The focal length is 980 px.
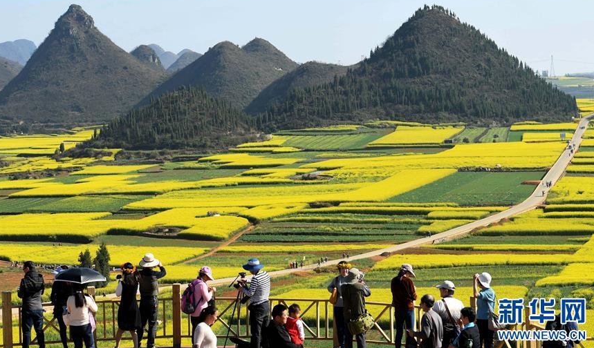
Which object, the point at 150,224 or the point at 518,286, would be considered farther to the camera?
the point at 150,224

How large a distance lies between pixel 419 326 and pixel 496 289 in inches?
754

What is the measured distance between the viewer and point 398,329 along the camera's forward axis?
22039 millimetres

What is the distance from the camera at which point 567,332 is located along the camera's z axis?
19.3 m

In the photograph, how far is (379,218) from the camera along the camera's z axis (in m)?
78.5

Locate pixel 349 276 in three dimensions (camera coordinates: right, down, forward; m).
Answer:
(1.16, 2.27, 21.63)

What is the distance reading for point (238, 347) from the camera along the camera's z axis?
1896 centimetres

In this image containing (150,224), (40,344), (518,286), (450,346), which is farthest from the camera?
(150,224)

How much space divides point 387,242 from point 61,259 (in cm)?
2187

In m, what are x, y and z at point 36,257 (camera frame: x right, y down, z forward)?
(-16.89, 5.41, 63.61)

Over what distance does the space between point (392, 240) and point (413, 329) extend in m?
46.5

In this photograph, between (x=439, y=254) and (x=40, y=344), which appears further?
(x=439, y=254)

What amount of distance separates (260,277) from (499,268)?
33.7 metres

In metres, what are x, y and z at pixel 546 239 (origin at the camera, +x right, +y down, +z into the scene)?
(16.67, 4.36, 65.40)

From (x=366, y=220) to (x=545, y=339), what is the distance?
58210 millimetres

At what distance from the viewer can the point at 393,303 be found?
2235cm

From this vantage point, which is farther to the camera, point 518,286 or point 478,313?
point 518,286

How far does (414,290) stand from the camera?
2215cm

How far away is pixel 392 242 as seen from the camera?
67.7m

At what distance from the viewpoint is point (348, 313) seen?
21.6m

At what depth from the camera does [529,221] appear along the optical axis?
238 ft

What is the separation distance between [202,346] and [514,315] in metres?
6.93

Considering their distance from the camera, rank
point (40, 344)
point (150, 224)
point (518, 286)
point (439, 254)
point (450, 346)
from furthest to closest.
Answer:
point (150, 224), point (439, 254), point (518, 286), point (40, 344), point (450, 346)
